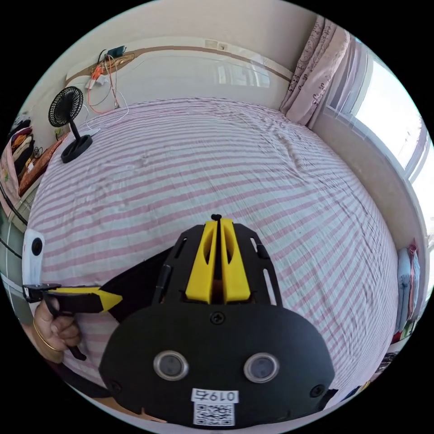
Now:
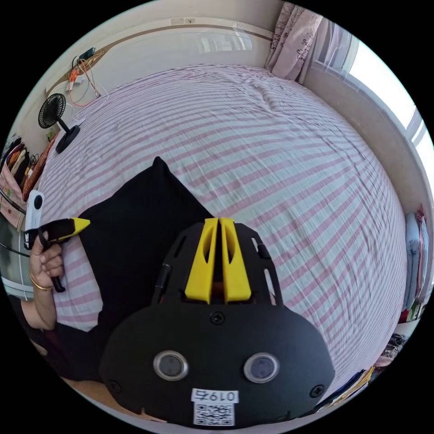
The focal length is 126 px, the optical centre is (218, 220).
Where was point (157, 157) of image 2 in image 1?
hidden
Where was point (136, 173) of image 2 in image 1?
hidden
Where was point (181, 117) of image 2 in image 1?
[226, 174]
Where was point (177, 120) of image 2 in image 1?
[222, 179]
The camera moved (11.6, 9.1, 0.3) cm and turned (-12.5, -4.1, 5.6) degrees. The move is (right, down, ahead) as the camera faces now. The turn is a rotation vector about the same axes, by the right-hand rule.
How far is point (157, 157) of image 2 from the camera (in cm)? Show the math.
Match in image 1: hidden, so can't triangulate
Depth by eye ~ 20.3 cm
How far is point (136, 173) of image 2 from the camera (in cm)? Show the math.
Match in image 1: hidden, so can't triangulate
Depth by eye ~ 19.4 cm
